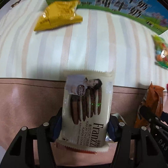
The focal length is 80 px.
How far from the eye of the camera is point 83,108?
3.26 inches

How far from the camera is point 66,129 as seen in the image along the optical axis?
0.268 ft

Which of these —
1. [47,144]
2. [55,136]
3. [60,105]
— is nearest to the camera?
[47,144]

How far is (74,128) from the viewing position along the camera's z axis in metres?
0.08

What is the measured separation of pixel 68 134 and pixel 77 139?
1.3 cm

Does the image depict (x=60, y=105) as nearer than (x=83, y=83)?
No

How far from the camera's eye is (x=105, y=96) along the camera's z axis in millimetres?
81

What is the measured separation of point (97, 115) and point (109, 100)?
0.02m

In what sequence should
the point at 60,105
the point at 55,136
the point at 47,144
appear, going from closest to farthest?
the point at 47,144
the point at 55,136
the point at 60,105

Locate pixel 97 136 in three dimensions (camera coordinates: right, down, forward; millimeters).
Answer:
(15, 58, 75)

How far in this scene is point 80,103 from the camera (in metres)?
0.08

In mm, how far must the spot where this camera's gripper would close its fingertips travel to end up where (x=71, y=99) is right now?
50

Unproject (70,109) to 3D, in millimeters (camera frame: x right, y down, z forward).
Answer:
(-16, 29, 85)

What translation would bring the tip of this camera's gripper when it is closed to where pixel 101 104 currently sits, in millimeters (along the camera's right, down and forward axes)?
(21, -17, -49)

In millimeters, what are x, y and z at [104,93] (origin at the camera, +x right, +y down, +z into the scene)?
(22, 10, 82)

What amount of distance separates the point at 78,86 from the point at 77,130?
5.2 cm

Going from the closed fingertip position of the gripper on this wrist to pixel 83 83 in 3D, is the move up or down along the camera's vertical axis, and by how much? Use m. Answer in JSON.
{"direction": "up", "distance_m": 0.039}

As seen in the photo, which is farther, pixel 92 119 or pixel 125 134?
pixel 92 119

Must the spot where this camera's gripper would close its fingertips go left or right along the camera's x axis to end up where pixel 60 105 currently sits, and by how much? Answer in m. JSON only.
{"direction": "left", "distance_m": 0.036}

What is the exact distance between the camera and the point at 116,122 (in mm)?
77

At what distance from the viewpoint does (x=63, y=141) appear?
0.255ft

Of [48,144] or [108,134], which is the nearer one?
[48,144]

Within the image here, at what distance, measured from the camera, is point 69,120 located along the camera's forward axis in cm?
8.3

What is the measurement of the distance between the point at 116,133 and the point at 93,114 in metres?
0.03

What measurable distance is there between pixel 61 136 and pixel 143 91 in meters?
0.17

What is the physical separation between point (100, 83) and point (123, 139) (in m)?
0.06

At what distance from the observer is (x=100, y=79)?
84 millimetres
